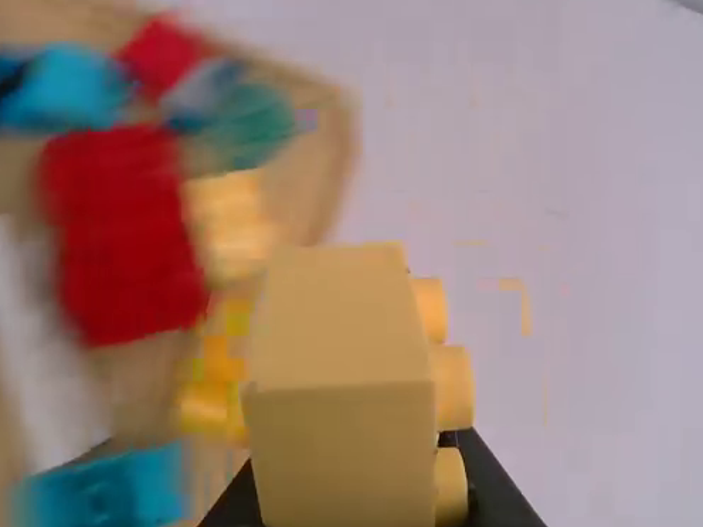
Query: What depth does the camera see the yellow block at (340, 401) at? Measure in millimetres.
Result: 60mm
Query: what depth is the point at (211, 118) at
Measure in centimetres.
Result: 27.5cm
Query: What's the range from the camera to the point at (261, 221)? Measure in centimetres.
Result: 27.4cm
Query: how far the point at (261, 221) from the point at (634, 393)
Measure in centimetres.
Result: 22.7cm
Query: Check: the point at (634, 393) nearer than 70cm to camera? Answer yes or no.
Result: yes
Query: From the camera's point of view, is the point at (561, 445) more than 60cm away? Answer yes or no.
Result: no
